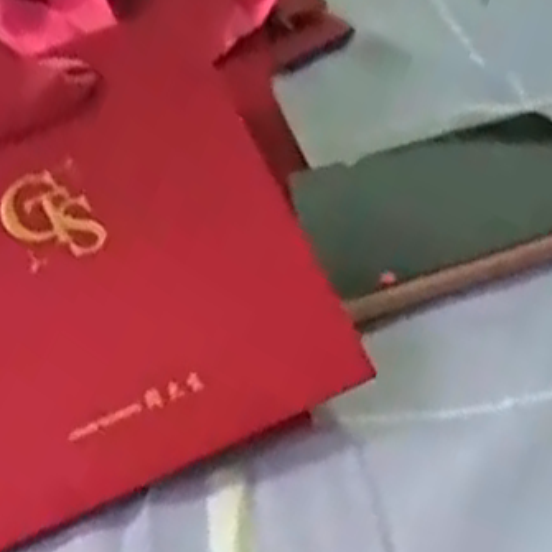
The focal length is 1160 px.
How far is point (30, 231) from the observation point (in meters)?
0.359

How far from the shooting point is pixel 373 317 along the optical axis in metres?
0.402

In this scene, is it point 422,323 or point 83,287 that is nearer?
point 83,287

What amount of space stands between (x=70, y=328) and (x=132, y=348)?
0.020m

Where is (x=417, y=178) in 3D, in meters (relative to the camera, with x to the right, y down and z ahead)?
(0.062, -0.042, 0.515)

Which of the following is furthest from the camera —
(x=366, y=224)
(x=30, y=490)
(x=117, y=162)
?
(x=366, y=224)

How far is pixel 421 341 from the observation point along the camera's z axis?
396 mm

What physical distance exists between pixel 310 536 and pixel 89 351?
0.086 meters

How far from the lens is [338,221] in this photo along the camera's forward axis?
1.837 ft

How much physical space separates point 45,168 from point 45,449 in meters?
0.089

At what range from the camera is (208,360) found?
1.143ft

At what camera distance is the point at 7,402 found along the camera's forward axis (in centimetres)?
33.8

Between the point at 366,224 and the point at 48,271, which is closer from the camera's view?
the point at 48,271

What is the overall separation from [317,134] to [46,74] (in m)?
0.163

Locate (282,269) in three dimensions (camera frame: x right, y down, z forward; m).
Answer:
(0.002, -0.002, 0.361)

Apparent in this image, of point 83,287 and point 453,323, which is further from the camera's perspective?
point 453,323

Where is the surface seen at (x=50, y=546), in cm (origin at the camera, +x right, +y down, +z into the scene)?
(-6.4, 7.7, 32.3)

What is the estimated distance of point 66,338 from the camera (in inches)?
13.75

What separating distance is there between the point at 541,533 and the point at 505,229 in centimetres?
21.9

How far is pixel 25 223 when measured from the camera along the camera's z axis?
36.0cm

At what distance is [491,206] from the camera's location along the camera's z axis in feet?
1.682

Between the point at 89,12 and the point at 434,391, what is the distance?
6.91 inches

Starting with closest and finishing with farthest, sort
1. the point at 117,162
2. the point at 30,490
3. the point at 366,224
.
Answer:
1. the point at 30,490
2. the point at 117,162
3. the point at 366,224
